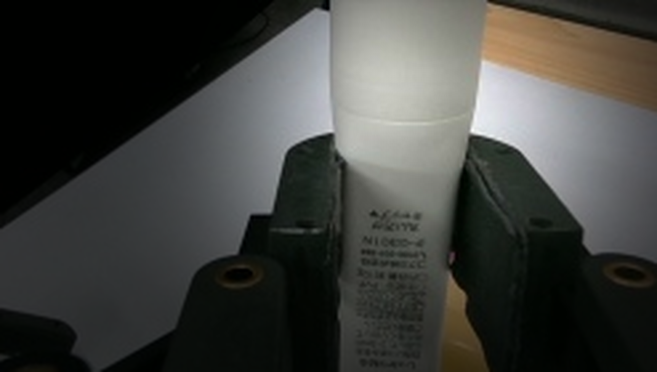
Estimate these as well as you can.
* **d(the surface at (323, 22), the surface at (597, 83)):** 23 centimetres
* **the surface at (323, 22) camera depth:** 51 centimetres
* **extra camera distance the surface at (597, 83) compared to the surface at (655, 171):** 9 centimetres
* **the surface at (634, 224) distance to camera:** 29 centimetres
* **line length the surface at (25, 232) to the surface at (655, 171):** 41 centimetres
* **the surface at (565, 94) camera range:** 37 centimetres
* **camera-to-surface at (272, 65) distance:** 48 centimetres
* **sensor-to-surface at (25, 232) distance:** 41 centimetres
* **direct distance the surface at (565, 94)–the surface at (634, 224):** 11 centimetres
